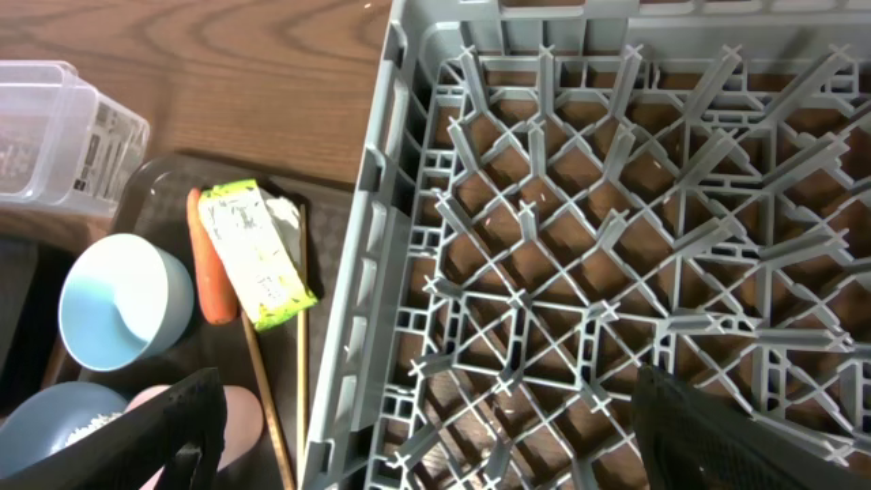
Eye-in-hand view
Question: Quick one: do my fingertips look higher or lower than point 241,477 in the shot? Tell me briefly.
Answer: The fingertips are higher in the shot.

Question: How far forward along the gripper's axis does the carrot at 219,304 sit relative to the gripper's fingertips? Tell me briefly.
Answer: Around 25.1 centimetres forward.

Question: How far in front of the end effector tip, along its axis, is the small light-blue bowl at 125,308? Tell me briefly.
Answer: Around 27.3 centimetres to go.

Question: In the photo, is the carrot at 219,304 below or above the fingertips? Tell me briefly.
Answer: The carrot at 219,304 appears above the fingertips in the photo.

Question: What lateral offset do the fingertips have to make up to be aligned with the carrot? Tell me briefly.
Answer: Roughly 18.4 centimetres left for the carrot.

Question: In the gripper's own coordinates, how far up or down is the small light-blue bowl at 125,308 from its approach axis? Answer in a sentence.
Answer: For the arm to point straight at the small light-blue bowl at 125,308, its up/down shift in the gripper's own frame is 15.4 centimetres down.

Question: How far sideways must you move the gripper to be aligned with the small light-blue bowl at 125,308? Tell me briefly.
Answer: Roughly 28.7 centimetres left for the small light-blue bowl at 125,308.

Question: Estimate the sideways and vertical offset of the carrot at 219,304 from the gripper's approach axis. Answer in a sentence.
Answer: The in-plane displacement from the gripper axis to the carrot at 219,304 amounts to 18.4 centimetres left and 13.5 centimetres down.

